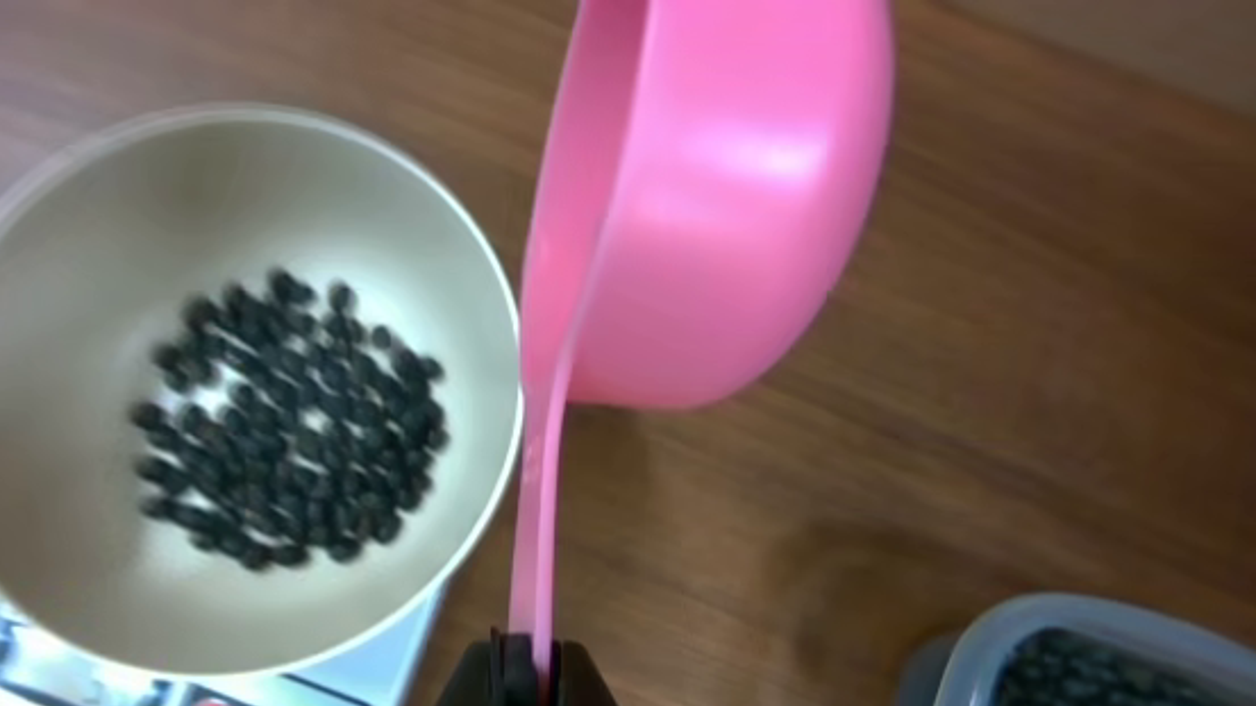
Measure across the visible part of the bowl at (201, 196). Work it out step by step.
True size ≈ 16.7 cm
Opposite edges: (199, 106), (231, 673)
Size in the image = √((231 - 199)² + (673 - 106)²) = 568 px
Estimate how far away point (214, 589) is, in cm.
24.6
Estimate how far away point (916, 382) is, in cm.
33.4
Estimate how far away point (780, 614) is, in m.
0.308
